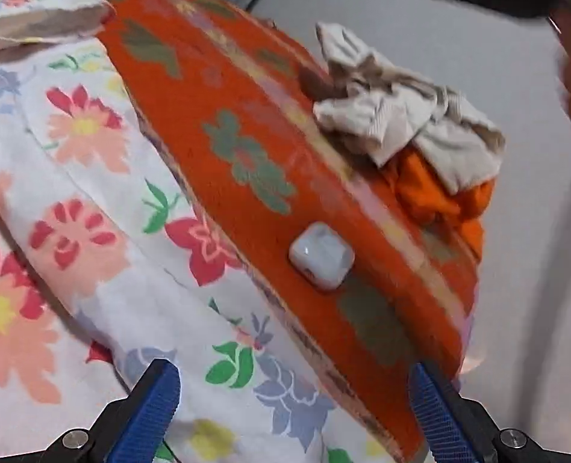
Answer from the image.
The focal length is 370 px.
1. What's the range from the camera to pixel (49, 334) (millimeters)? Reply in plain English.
Pixel (49, 334) is at a depth of 122 millimetres.
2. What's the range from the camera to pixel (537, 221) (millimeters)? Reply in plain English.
Pixel (537, 221) is at a depth of 945 millimetres.
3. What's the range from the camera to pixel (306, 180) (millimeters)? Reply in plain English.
Pixel (306, 180) is at a depth of 333 millimetres.
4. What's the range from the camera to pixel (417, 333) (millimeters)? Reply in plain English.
Pixel (417, 333) is at a depth of 289 millimetres.
